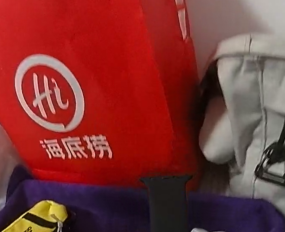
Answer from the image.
Q1. Along the optical axis, what's the offset from the surface at x=46, y=45 to the purple cloth at x=109, y=209? Use meters. Reply in plain English.
A1. Subtracting the depth of the surface at x=46, y=45 from that of the purple cloth at x=109, y=209 gives 0.066 m.

Q2. What's the depth of the red paper bag at x=92, y=83 in this frame? Use meters. Reply in plain English.
A2. The camera is separated from the red paper bag at x=92, y=83 by 0.219 m.

Q3. Checking: how far is the red paper bag at x=92, y=83 from the surface at x=86, y=155? Use meters. Reply in plain English.
A3. The distance of the red paper bag at x=92, y=83 from the surface at x=86, y=155 is about 0.087 m.

Q4. depth of the beige bag at x=269, y=125
Use meters. Reply in plain English.
A4. The beige bag at x=269, y=125 appears at a camera distance of 0.197 m.

Q5. ok so the surface at x=126, y=133 and the surface at x=40, y=139, which one is further away from the camera in this shot
Reply in plain English.
A5. Measured from the camera, the farther of the surface at x=126, y=133 and the surface at x=40, y=139 is the surface at x=40, y=139.

Q6. please estimate depth for the surface at x=193, y=193
Use meters. Reply in plain English.
A6. Seen from the camera, the surface at x=193, y=193 lies at a depth of 0.243 m.

